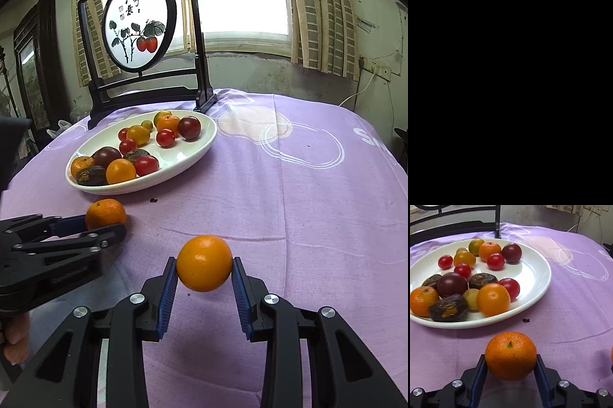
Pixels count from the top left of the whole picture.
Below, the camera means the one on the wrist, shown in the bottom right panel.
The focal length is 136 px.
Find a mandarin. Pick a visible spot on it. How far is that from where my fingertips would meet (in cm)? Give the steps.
Where the fingertips would meet: pixel (509, 360), depth: about 13.1 cm
Mandarin: pixel (511, 355), depth: about 9.8 cm
Forward = object depth - fingertip depth = 9.8 - 13.1 = -3.3 cm
Right of the fingertips: about 0.1 cm
Down from the fingertips: about -1.2 cm
Total distance = sqrt(forward^2 + right^2 + down^2) = sqrt((-3.3)^2 + 0.1^2 + (-1.2)^2) = 3.5 cm
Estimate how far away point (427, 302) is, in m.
0.134
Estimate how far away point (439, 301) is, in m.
0.121
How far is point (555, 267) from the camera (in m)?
0.254
